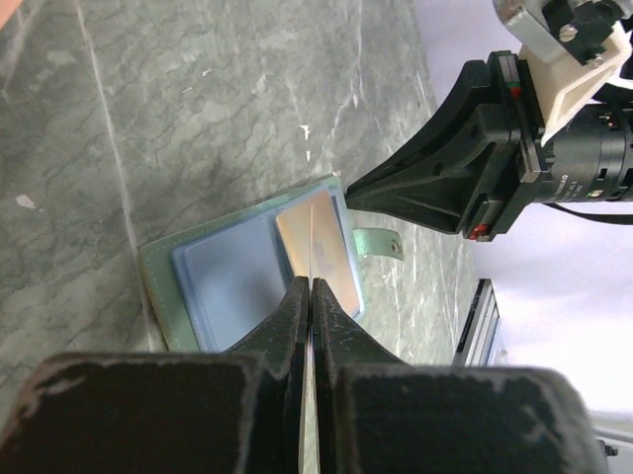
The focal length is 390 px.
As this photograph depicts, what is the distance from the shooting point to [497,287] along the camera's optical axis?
0.616m

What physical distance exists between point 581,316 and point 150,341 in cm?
62.7

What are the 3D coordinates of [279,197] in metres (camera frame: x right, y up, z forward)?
(-0.021, 0.024, 0.223)

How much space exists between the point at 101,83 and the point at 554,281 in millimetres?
611

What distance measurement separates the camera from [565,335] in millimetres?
603

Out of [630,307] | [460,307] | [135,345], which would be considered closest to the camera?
[135,345]

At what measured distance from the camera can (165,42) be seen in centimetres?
17.3

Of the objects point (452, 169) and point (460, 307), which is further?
point (460, 307)

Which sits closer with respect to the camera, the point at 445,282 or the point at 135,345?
the point at 135,345

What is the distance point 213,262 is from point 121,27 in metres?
0.105

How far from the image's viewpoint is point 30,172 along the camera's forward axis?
0.129 m

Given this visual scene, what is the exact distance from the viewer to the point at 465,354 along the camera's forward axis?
49.1 centimetres

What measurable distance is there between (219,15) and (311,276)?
146 mm

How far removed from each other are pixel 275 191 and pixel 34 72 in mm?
123

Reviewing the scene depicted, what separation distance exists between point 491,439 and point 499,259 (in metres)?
0.610

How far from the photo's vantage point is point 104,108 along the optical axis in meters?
0.149

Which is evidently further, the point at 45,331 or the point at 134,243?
the point at 134,243

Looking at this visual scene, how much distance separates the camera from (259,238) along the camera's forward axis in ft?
0.654

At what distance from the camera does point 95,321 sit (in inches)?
5.60

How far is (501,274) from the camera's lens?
0.597 metres

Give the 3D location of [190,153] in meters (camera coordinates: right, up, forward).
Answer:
(-0.058, 0.040, 0.180)

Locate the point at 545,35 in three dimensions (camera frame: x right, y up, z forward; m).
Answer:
(0.090, 0.080, 0.150)

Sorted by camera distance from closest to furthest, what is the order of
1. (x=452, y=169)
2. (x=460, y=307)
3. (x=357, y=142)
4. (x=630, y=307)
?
(x=452, y=169)
(x=357, y=142)
(x=460, y=307)
(x=630, y=307)
